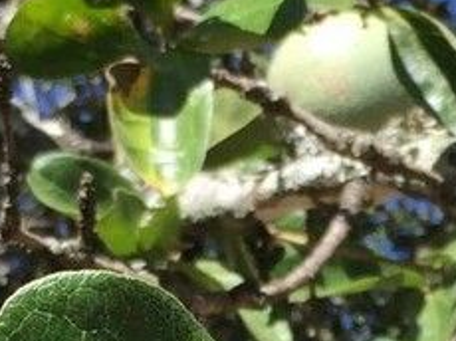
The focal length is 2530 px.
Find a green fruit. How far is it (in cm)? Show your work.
Pixel: (342, 72)
Edges: (276, 50), (411, 98)
Span in the image = √((411 - 276)² + (98 - 50)²) = 143 px
True span ≈ 3.4 cm
Distance from the camera = focal length × true span / span in the image = 2530 × 3.4 / 143 = 60.2 cm
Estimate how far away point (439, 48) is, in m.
0.572
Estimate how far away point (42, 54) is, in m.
0.564
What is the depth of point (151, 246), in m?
0.588
